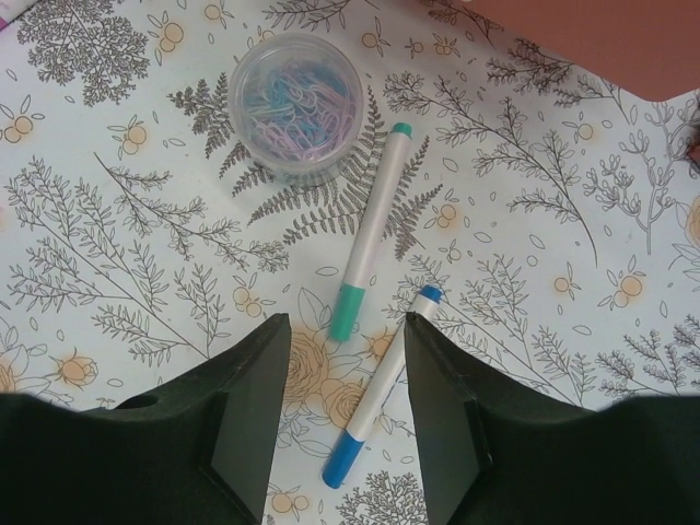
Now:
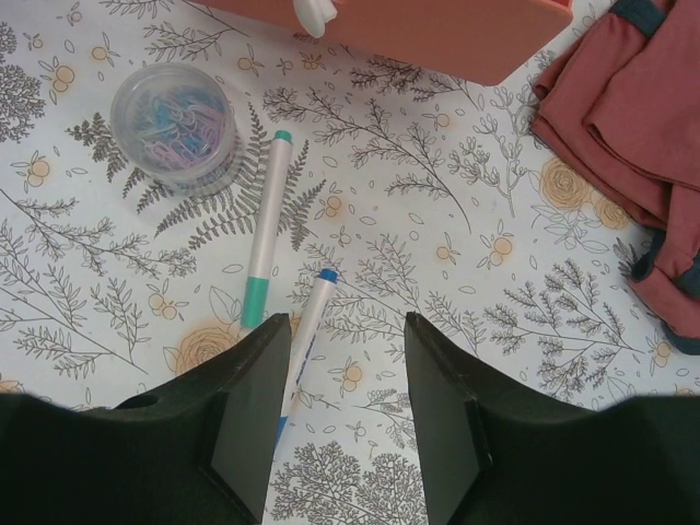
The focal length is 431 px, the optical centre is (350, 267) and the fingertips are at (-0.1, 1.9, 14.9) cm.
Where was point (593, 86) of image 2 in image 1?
out of view
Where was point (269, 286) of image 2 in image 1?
[364, 296]
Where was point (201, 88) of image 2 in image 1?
[327, 65]
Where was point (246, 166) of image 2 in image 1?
[356, 158]
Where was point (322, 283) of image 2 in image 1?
[423, 301]
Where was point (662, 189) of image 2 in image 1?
out of view
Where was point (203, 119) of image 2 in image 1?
[324, 103]
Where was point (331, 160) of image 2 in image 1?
[452, 163]
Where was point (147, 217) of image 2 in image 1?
[242, 202]
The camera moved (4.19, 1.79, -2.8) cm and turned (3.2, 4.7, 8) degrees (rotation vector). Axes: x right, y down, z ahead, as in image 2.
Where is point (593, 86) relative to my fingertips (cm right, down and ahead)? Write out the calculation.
In image 1: out of view, so can't triangulate
Depth ≈ 28.5 cm
Right of the camera ≈ 16.3 cm
Down from the camera ≈ -12.1 cm
Offset = (right, down, depth) - fingertips = (16.3, -12.1, 28.5) - (-0.1, 1.9, 14.9) = (16.4, -14.0, 13.6) cm
Between the fingers? no
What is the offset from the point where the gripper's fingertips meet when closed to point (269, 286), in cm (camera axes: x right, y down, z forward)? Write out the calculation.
In image 1: (364, 296)
Lens distortion: small
Without the rotation = (364, 296) rotated by (-3.2, -4.7, -8) degrees = (334, 320)
Shift in x = 334 - 269 = 65 px
Pixels from centre = 334 - 350 = -16 px
Depth = (focal length × move right - pixels from centre × move ahead) / shift = (431 × 4.19 - (-16) × (-2.8)) / 65 = (1805.89 - 44.8) / 65 = 1761.09 / 65 = 27.1 cm
Right of the camera = (x - centre x) × depth / focal length = (269 - 350) × 27.1 / 431 = -5.1 cm
Down from the camera = (y - centre y) × depth / focal length = (286 - 267) × 27.1 / 431 = 1.2 cm
Offset = (right, down, depth) - fingertips = (-5.1, 1.2, 27.1) - (-0.1, 1.9, 14.9) = (-5.0, -0.7, 12.2) cm
Between the fingers? no
